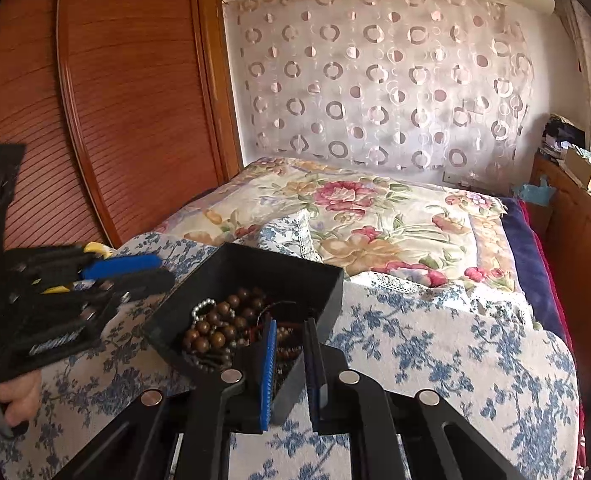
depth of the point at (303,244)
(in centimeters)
78.5 cm
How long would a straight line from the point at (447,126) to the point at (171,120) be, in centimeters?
173.1 cm
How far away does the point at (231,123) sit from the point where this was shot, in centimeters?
207.1 cm
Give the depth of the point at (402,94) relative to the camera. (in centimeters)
152.1 cm
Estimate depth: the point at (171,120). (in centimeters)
95.9 cm
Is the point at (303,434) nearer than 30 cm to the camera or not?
yes
